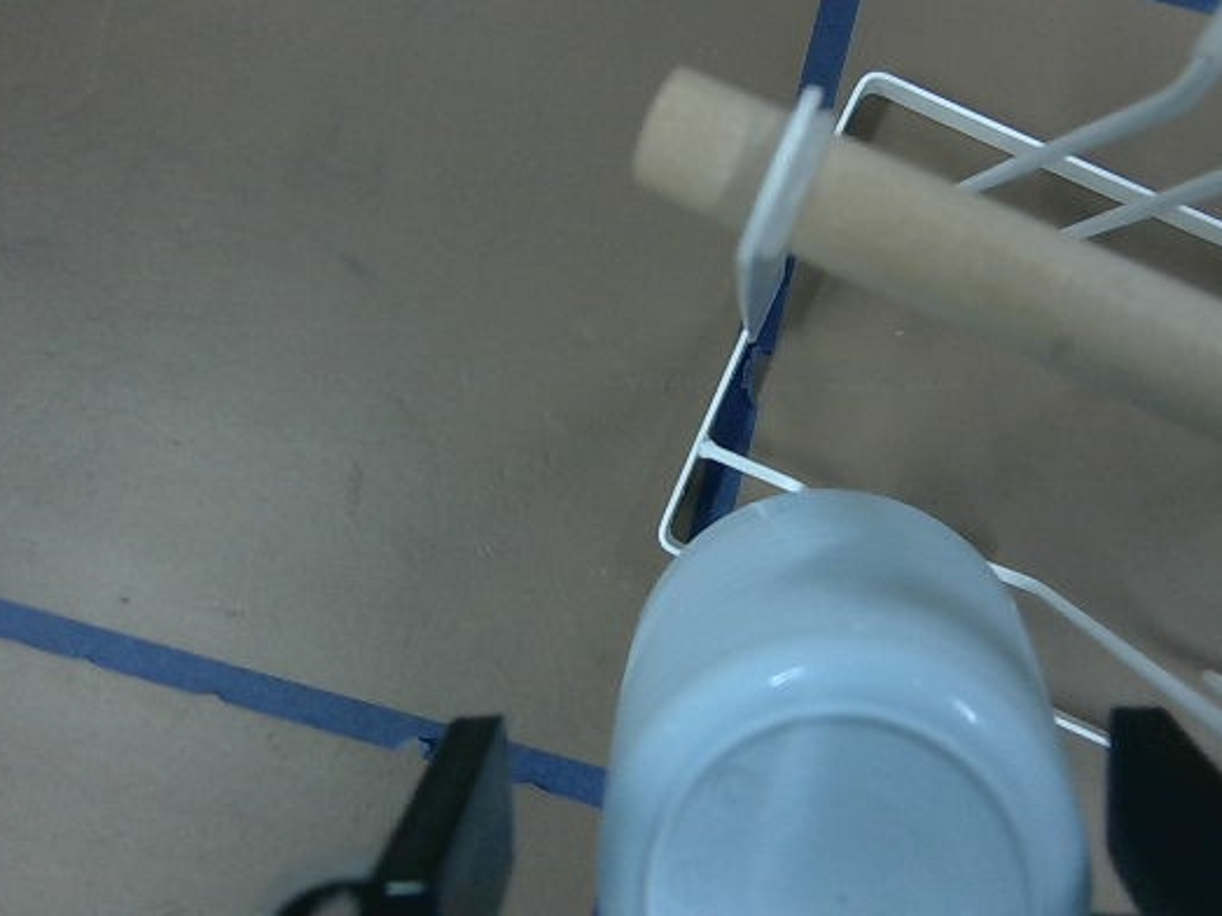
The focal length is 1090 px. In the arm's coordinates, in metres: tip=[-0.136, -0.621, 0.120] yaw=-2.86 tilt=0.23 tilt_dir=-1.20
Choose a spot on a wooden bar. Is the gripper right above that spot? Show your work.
Wooden bar: pixel (1068, 295)
Spot straight below the gripper: (803, 749)
Offset right in the image ≈ 0.025 m
Offset up in the image ≈ 0.056 m
Image right, in the arm's axes = (cos(yaw), sin(yaw)) = (cos(-2.86), sin(-2.86)) = (-0.961, -0.278)
Image up, in the arm's axes = (-sin(yaw), cos(yaw)) = (0.278, -0.961)
Move = offset right · image right + offset up · image up = 0.025 · (-0.961, -0.278) + 0.056 · (0.278, -0.961) = (-0.008, -0.061) m
New position = tip + move = (-0.136, -0.621) + (-0.008, -0.061) = (-0.144, -0.682) m
Length of the move = √((-0.008)² + (-0.061)²) = 0.062 m
Lined up (within 0.02 m)? 0.062 ≥ 0.02, so no
